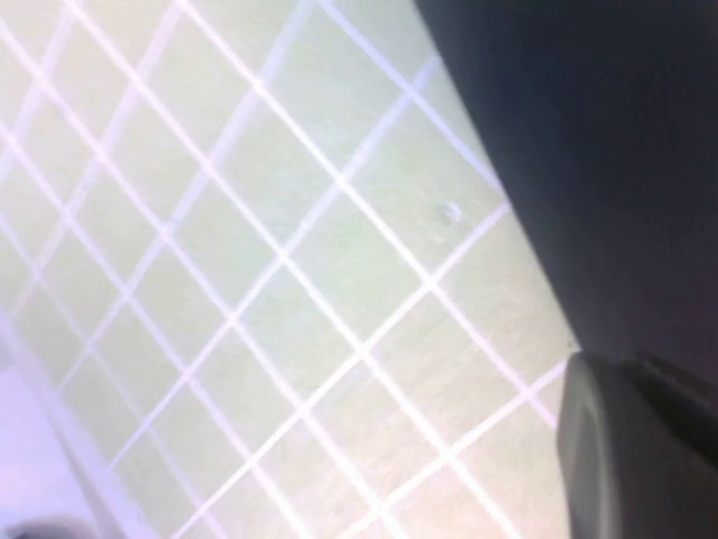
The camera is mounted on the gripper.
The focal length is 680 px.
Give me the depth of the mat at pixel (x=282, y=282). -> 262 millimeters
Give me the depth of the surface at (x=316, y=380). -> 262 millimeters
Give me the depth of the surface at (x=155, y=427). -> 316 millimeters
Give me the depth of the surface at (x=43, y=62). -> 308 millimeters
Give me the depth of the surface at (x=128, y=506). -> 336 millimeters
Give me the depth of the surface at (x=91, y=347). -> 329 millimeters
